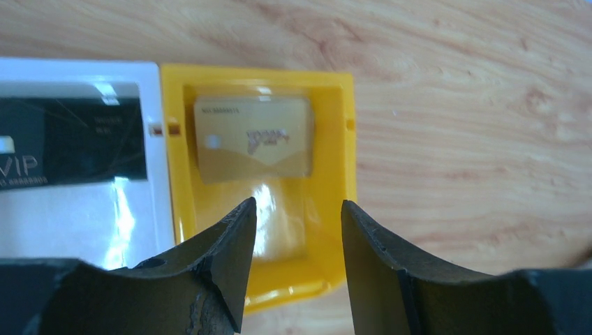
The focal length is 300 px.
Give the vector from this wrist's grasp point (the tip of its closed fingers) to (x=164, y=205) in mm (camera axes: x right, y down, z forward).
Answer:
(-74, 2, 15)

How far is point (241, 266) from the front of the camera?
107 millimetres

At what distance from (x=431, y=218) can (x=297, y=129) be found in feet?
0.682

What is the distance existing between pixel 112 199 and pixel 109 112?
6.8 cm

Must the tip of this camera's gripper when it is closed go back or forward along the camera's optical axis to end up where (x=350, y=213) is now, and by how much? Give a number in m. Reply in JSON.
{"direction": "back", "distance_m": 0.028}

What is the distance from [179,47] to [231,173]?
109mm

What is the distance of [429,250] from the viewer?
347 mm

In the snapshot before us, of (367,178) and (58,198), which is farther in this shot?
(367,178)

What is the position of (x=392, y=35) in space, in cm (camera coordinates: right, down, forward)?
(9.3, -13.8, 30.7)

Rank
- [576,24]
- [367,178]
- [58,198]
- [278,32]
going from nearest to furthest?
1. [58,198]
2. [278,32]
3. [367,178]
4. [576,24]

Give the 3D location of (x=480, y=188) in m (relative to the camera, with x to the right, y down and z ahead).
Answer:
(0.222, 0.023, 0.371)

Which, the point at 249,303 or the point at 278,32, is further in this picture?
the point at 278,32

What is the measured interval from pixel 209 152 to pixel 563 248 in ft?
1.744

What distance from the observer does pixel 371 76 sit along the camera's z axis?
301 millimetres

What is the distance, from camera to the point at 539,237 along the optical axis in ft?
1.391

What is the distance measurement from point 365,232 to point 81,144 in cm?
18.4

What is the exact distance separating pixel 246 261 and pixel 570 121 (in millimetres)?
531

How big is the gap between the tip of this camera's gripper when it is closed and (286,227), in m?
0.131

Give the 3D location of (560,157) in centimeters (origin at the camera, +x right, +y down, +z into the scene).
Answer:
(37.2, -1.9, 42.9)

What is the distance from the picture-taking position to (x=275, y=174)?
9.05 inches

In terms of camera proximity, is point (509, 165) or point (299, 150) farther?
point (509, 165)

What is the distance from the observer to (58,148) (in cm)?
18.2

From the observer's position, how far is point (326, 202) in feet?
0.767

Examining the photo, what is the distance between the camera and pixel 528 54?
38.8cm

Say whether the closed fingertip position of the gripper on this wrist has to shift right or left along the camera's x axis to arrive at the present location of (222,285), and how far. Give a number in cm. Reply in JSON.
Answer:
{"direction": "left", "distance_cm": 2.0}

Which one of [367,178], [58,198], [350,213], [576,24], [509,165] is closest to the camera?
[350,213]

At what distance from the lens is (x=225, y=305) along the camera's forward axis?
0.276 ft
